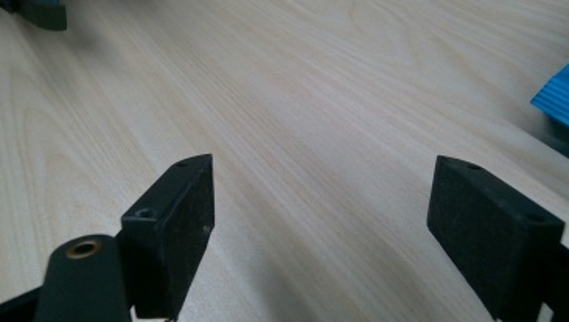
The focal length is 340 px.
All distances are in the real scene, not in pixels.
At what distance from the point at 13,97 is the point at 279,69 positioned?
0.154 m

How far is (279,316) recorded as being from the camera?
4.56 inches

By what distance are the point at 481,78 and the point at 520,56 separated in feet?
0.080

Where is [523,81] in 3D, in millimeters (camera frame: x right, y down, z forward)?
(110, -36, 152)

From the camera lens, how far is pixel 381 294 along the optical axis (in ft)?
0.377

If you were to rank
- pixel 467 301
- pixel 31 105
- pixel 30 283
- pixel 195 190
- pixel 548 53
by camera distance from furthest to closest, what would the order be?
pixel 31 105 > pixel 548 53 > pixel 30 283 > pixel 467 301 > pixel 195 190

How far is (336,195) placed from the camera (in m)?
0.136

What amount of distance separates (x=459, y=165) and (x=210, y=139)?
0.108 m

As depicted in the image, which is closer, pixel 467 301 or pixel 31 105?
pixel 467 301

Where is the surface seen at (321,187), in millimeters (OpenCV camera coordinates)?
(15, 11, 139)

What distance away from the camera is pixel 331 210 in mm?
133

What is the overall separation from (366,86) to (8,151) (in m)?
0.183

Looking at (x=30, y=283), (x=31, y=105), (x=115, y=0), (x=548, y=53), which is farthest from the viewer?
(x=115, y=0)

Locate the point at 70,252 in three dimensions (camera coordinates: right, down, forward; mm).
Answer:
(-39, 17, 62)

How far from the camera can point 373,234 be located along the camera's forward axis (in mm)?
126

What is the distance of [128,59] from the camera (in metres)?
0.196

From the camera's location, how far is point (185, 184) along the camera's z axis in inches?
3.11

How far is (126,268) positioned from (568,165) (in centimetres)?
15.6

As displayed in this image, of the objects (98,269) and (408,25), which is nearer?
(98,269)

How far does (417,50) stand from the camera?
17.0 cm

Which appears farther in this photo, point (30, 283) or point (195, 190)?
point (30, 283)

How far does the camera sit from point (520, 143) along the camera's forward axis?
0.136m

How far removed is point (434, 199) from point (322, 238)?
0.047 meters
